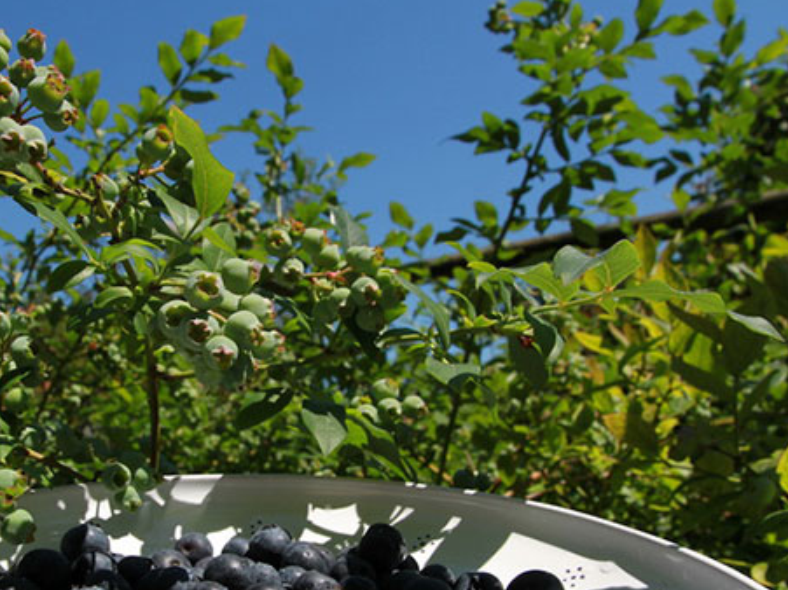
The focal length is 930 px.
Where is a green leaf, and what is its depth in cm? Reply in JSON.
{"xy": [203, 164], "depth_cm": 27.9}
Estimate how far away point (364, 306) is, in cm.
30.4
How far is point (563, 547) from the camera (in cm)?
33.0
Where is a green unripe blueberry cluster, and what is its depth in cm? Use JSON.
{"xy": [9, 105], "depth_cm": 28.8}
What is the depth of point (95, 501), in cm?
35.6
